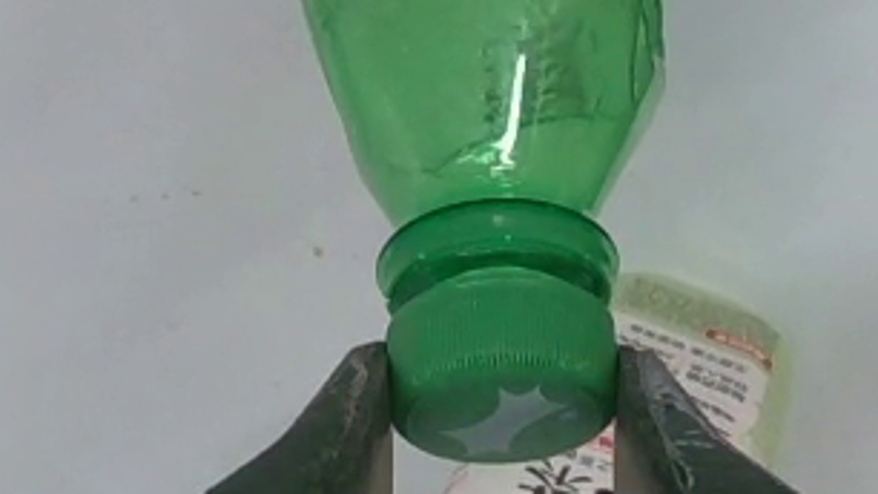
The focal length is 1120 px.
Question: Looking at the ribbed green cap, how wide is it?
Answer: 28mm

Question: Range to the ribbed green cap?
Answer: 133mm

